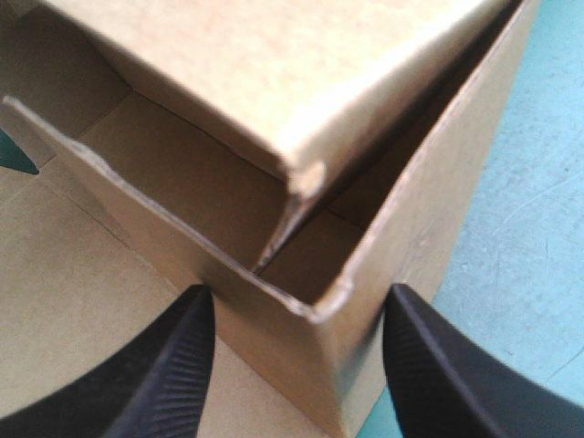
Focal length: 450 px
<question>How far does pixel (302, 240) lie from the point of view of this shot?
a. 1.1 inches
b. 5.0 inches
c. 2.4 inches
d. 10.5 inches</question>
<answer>d</answer>
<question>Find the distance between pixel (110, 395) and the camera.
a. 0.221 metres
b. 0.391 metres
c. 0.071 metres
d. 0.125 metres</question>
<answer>c</answer>
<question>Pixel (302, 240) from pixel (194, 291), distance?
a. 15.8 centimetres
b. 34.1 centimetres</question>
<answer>a</answer>
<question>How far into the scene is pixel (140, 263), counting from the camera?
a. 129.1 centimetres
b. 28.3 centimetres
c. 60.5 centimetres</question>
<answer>b</answer>
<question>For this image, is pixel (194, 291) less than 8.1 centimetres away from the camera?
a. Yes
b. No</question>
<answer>b</answer>
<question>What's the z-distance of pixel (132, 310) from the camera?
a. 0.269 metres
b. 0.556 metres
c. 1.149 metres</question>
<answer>a</answer>
